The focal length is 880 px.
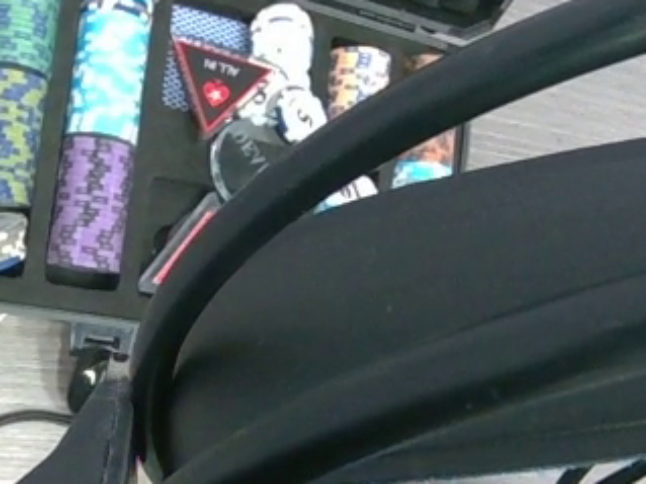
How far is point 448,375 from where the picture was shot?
0.075 meters

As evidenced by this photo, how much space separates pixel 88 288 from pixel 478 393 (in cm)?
41.2

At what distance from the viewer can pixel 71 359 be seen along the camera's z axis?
498 millimetres

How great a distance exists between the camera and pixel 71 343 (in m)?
0.454

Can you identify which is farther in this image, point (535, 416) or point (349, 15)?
point (349, 15)

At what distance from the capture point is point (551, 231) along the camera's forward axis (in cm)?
9.1

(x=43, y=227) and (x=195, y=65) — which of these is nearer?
(x=43, y=227)

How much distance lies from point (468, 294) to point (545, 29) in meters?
0.025

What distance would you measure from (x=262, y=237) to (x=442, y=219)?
0.064ft

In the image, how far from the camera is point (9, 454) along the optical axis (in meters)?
0.474

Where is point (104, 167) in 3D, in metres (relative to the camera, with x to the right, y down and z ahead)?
(-0.114, -0.039, 0.447)

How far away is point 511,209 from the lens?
0.096m

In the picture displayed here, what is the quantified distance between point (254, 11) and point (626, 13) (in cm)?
46.2

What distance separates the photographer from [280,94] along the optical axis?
51.8cm

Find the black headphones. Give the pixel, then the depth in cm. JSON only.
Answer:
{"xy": [630, 286], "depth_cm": 7.4}

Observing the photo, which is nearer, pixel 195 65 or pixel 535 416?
pixel 535 416

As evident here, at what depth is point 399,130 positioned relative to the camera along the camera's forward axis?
0.292 feet

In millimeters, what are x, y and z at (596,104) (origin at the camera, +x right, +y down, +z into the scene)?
(207, -105, 733)
